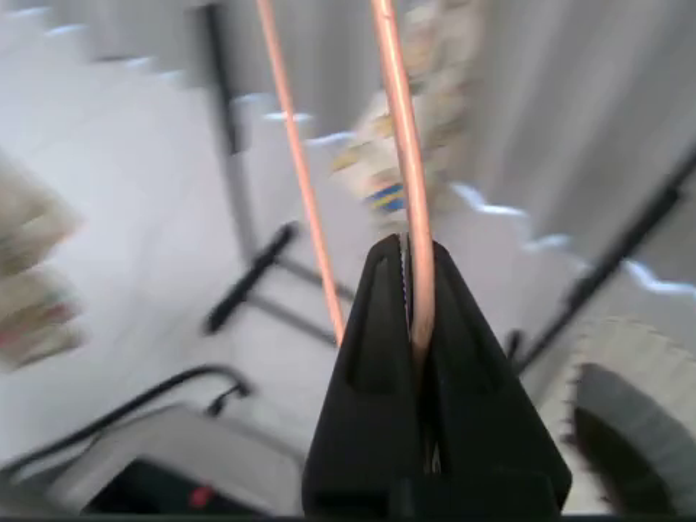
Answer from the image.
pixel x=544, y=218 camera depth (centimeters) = 138
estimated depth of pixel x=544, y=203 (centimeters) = 135
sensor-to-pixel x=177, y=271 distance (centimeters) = 130
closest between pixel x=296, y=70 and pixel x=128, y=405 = pixel x=128, y=405
